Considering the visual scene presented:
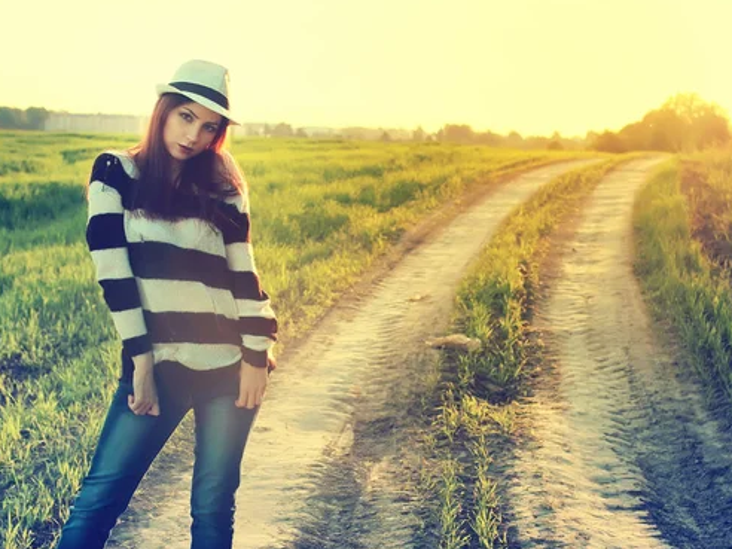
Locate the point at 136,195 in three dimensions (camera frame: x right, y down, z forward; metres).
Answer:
(-0.75, -0.26, 2.36)

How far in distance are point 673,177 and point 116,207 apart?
16177 mm

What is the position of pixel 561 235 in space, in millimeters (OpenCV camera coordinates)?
(3046, -603, 11531)

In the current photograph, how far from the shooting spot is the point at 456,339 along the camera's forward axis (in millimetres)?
6448

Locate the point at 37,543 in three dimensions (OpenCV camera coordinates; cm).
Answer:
(-164, 135, 360)

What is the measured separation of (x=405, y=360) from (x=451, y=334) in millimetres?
712

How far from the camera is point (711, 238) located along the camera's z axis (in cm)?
955

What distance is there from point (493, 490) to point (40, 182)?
1543 centimetres

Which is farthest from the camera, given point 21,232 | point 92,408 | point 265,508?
point 21,232

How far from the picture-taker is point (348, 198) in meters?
14.8

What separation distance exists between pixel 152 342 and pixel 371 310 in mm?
5465

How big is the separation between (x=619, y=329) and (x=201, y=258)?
5427 millimetres

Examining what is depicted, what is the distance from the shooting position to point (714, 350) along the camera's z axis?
5962mm

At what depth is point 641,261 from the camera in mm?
9314

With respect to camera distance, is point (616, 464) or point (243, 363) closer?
point (243, 363)

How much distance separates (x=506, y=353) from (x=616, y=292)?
2.65m

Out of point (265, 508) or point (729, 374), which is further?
point (729, 374)

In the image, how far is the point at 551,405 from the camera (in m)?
5.39

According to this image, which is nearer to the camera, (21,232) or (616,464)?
(616,464)

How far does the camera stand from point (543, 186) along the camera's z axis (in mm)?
17328

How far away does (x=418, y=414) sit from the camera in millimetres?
5205

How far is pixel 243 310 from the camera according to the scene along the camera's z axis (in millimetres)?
2524

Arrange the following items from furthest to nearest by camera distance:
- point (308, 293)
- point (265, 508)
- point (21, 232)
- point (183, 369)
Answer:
point (21, 232)
point (308, 293)
point (265, 508)
point (183, 369)
